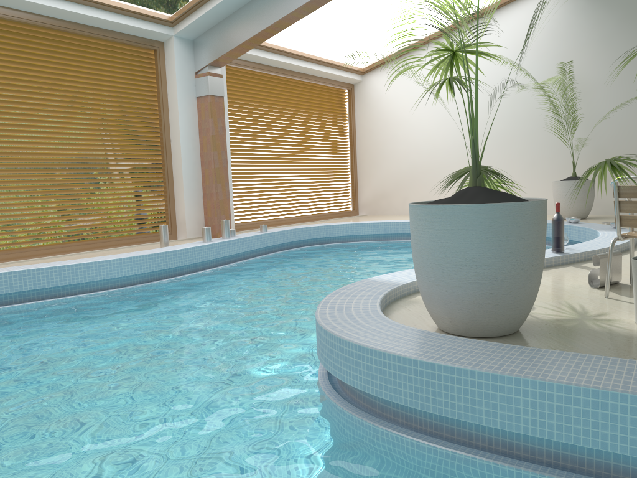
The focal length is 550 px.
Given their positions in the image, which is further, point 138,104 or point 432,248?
point 138,104

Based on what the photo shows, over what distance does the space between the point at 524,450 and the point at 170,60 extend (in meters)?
7.79

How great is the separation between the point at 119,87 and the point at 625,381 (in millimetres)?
7818

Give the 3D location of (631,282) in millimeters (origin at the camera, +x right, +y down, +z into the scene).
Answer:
(2090, 293, 3689)

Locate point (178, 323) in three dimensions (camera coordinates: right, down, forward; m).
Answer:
(-1.08, 0.65, 4.26)

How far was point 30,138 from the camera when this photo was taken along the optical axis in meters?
7.05

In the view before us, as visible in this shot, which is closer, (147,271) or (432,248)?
(432,248)

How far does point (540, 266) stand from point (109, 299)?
4.14 metres

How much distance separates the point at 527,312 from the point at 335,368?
95 cm

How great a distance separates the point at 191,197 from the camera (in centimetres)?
857

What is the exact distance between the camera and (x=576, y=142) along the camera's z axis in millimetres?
10014

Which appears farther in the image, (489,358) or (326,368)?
(326,368)

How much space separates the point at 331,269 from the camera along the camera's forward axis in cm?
664

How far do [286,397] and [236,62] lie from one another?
316 inches

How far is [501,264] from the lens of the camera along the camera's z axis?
246cm

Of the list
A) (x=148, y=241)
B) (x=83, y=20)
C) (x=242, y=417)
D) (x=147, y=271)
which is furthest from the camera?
(x=148, y=241)

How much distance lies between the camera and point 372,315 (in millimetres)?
2824

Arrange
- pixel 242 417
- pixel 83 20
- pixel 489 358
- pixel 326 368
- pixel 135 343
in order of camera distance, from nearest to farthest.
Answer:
pixel 489 358
pixel 242 417
pixel 326 368
pixel 135 343
pixel 83 20

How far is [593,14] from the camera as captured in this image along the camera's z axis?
9.64 meters

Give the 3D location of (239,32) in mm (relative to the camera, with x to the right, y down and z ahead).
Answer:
(-1142, -2969, 7942)

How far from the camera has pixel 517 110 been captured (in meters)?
10.6

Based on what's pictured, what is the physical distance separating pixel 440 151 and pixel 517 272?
31.0 ft

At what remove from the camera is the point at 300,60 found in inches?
420
